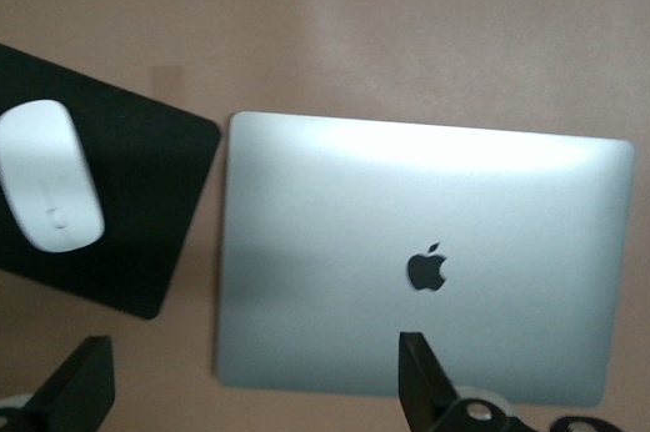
how far in front of the tool tip is the apple logo at (425, 275), along the approach
Give it in m. Round it. Format: JSON

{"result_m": 0.20}

sideways move needed to align with the apple logo at (425, 275) (m)? Round it. Format: JSON Use signs: + is right.

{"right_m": 0.11}

Straight-line distance, gripper fingertips to the laptop at (373, 230) (m)? Round it. Format: JSON

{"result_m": 0.21}

